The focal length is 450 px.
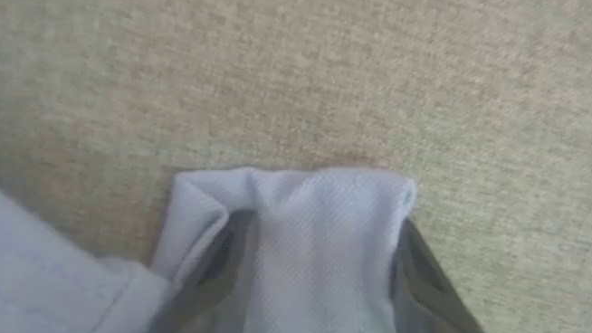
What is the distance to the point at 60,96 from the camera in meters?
0.080

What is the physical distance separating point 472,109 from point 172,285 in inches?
2.79

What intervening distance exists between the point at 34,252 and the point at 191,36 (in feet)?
0.166

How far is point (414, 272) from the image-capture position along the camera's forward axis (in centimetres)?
8.9

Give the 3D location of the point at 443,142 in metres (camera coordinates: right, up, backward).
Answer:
(0.030, 0.005, -0.092)

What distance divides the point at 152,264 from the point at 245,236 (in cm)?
2.0

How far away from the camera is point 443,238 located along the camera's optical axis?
0.094 metres

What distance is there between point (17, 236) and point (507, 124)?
0.100 meters

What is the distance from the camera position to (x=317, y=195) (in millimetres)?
94

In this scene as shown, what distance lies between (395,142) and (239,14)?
0.039 metres

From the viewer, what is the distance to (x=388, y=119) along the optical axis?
3.52 inches

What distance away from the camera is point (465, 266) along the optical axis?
0.096m

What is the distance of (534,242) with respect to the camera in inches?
3.83

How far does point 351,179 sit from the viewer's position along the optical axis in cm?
9.2

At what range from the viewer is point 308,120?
0.286 feet

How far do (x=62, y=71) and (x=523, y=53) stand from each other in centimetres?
8.9

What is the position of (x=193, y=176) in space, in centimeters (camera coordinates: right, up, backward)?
(-2.0, -0.2, -8.8)

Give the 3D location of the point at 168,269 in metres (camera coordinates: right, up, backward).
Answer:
(-0.026, -0.021, -0.091)
